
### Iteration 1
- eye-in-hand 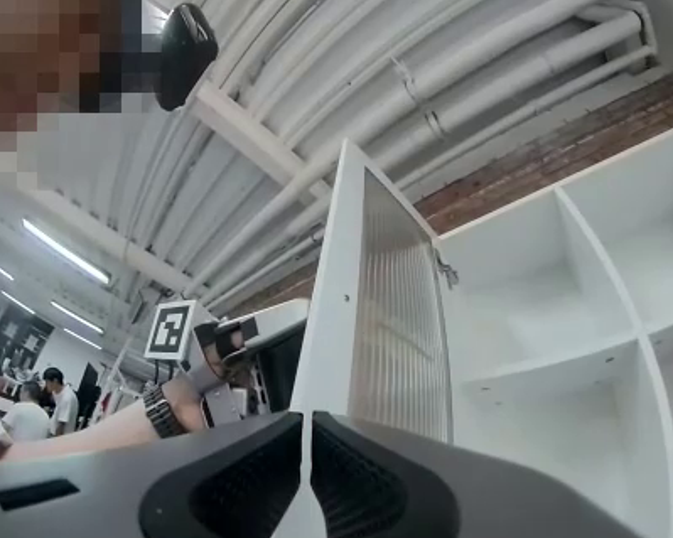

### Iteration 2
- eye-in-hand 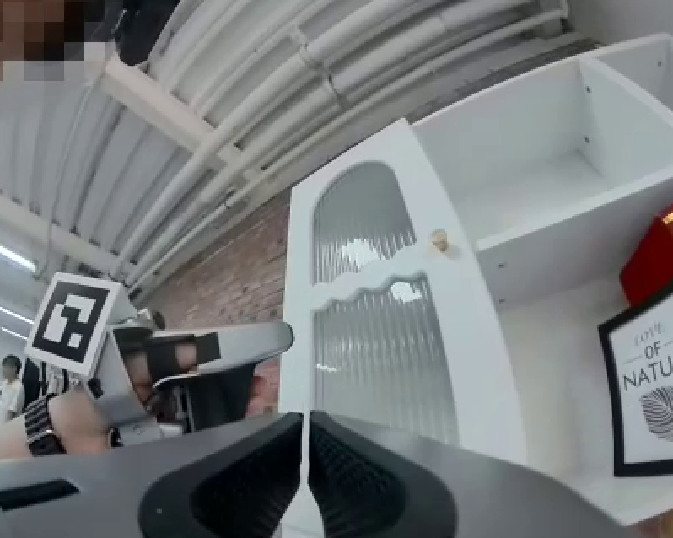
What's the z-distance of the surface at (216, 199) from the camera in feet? 4.3 ft
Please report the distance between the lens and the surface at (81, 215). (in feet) 5.5 ft
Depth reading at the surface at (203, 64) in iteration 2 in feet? 3.4 ft
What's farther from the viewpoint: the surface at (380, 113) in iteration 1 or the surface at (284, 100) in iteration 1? the surface at (284, 100) in iteration 1
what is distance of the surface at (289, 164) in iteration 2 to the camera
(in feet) 4.0 ft
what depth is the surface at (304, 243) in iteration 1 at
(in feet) 4.8 ft
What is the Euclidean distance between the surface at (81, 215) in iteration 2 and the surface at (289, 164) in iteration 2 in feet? 7.0 ft
